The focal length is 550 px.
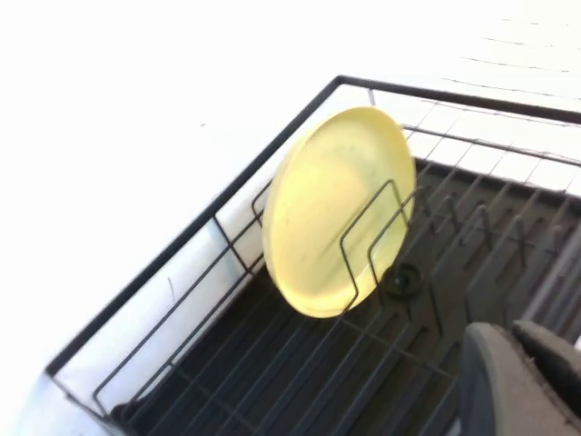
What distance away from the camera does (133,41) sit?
1.340ft

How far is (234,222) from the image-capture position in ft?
1.758

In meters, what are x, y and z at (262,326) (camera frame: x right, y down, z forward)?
(-0.029, 0.100, 0.533)

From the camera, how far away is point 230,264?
550mm

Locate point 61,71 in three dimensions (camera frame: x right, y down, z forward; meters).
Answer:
(-0.157, -0.104, 0.379)

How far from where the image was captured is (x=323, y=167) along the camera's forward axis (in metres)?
0.444

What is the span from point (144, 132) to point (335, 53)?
228mm

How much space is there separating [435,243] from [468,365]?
0.437 meters

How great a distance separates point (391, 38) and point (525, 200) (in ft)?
0.764

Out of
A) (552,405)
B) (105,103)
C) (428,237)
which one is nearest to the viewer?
(552,405)

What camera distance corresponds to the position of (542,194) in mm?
533

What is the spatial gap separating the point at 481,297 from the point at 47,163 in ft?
1.188

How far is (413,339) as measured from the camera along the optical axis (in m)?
0.474

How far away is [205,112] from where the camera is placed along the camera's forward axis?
1.549 feet

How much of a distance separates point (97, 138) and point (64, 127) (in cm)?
2.6

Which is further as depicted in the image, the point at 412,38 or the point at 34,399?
the point at 412,38

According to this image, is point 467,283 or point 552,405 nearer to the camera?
point 552,405

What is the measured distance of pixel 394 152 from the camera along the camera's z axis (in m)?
0.484

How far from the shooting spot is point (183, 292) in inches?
20.39

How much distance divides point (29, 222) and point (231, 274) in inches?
8.32

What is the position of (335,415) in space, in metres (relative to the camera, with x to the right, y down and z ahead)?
(0.034, 0.154, 0.444)

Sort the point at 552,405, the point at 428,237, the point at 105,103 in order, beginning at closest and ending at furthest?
the point at 552,405 < the point at 105,103 < the point at 428,237
